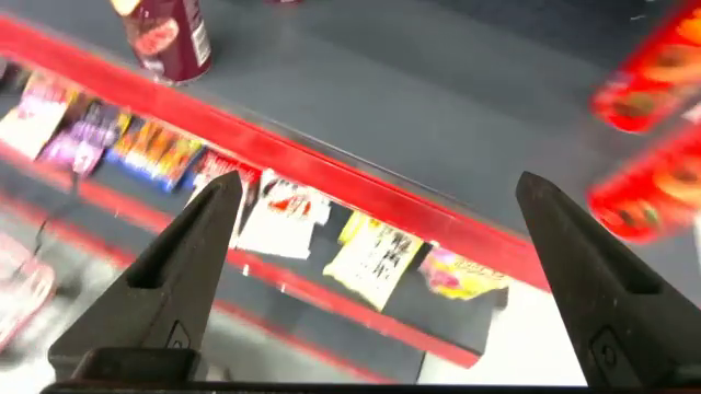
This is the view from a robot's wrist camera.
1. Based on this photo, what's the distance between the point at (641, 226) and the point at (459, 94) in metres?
0.209 metres
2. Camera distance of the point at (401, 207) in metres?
0.329 metres
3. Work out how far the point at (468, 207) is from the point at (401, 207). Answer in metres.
0.058 metres
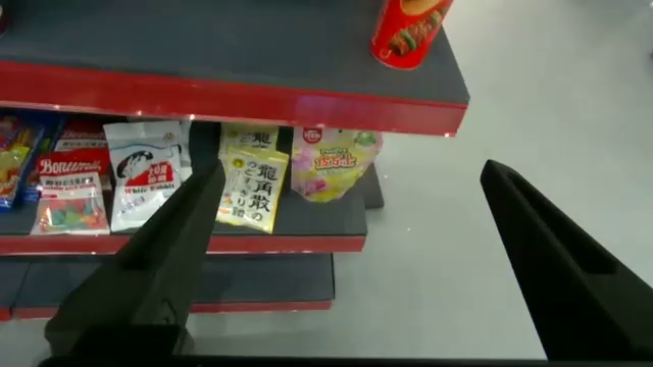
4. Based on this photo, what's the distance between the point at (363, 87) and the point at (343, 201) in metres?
0.456 metres
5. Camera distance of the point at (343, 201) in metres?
0.793 metres
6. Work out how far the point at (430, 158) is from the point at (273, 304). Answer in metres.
1.032 metres
